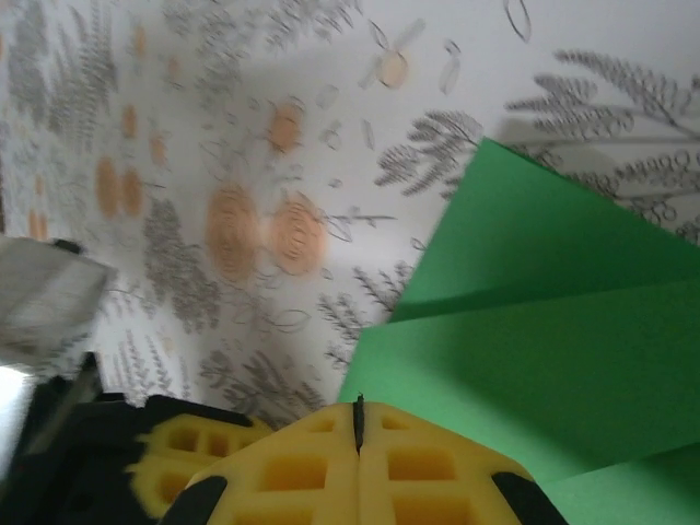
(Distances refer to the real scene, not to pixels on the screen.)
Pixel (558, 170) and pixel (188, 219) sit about 16.6 cm from each other.
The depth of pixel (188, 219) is 20.4 cm.
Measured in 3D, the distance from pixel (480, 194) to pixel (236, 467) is 7.7 cm.
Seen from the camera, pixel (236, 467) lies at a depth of 6.6 cm.
